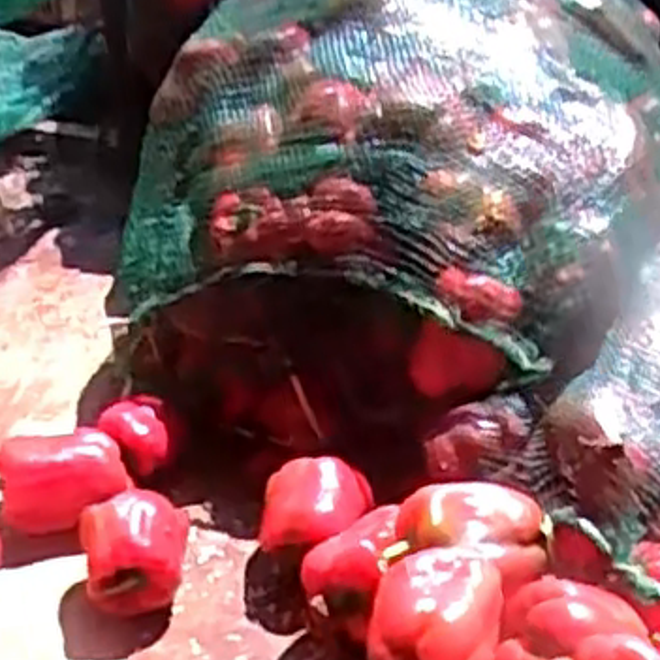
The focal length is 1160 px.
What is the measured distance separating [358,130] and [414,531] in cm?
37.8

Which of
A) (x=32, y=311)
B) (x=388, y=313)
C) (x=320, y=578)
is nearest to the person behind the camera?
(x=320, y=578)

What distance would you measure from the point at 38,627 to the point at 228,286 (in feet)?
1.14

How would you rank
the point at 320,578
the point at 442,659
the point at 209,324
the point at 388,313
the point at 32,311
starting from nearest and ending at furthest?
1. the point at 442,659
2. the point at 320,578
3. the point at 388,313
4. the point at 209,324
5. the point at 32,311

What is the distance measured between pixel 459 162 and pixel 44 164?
36.90 inches

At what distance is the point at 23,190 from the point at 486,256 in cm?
98.3

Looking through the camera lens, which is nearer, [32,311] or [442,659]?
[442,659]

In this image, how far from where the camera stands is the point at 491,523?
2.987 feet

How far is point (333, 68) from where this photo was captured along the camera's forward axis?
111.6 centimetres

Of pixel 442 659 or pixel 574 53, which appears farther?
pixel 574 53

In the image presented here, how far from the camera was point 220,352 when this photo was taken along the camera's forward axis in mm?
1164

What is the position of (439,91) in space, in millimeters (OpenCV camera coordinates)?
(102, -222, 1075)

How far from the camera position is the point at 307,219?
105.9 centimetres

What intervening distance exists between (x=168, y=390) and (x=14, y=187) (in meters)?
0.71

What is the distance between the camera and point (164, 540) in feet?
3.12

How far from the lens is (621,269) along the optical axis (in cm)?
102.7

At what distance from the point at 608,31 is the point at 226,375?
532 mm

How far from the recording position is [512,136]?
42.16 inches

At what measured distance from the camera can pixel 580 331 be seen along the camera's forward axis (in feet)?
3.29

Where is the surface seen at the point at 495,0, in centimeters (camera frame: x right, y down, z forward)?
(17.1, -34.0, 119.4)

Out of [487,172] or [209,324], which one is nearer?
[487,172]

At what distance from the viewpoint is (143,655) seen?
0.95 metres

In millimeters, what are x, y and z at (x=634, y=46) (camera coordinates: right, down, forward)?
(313, -292, 1179)
